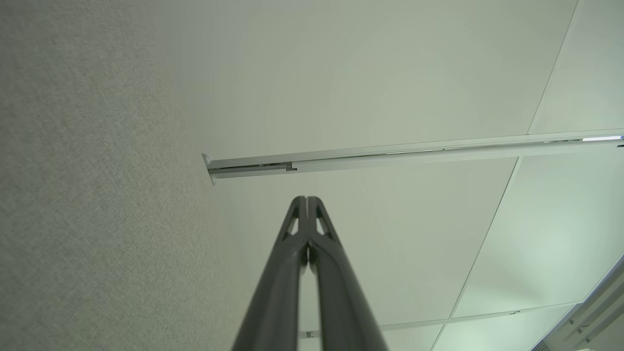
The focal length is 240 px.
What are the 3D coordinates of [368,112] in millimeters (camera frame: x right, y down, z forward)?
(157, -212, 680)

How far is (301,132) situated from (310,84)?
136mm

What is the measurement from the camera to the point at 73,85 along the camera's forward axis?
15.8 centimetres

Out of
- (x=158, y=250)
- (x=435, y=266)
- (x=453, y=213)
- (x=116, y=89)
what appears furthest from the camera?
(x=435, y=266)

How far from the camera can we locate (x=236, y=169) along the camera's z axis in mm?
748

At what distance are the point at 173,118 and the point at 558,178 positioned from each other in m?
1.19

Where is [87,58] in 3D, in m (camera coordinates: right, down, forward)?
(-0.175, -0.099, 0.172)

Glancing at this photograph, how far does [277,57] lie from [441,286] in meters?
1.20

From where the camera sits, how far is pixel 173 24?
0.52 metres

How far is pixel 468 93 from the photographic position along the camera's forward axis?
0.67 metres

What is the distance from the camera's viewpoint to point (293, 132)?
690mm

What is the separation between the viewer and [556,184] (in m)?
0.84

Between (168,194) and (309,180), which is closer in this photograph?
(168,194)

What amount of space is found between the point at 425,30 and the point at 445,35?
58 millimetres

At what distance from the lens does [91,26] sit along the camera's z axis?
0.18 meters

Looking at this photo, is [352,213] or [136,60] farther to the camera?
[352,213]

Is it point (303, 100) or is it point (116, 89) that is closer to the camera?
point (116, 89)

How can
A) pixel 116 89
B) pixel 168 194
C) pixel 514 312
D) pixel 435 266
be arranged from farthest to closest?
pixel 514 312 → pixel 435 266 → pixel 168 194 → pixel 116 89

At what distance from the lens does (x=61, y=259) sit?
0.14m

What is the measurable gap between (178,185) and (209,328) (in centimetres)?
20.3

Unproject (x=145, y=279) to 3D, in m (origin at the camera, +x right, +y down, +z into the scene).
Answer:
(-0.152, 0.084, 0.208)

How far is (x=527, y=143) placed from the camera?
0.74m

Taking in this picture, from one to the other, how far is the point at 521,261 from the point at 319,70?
1225 mm
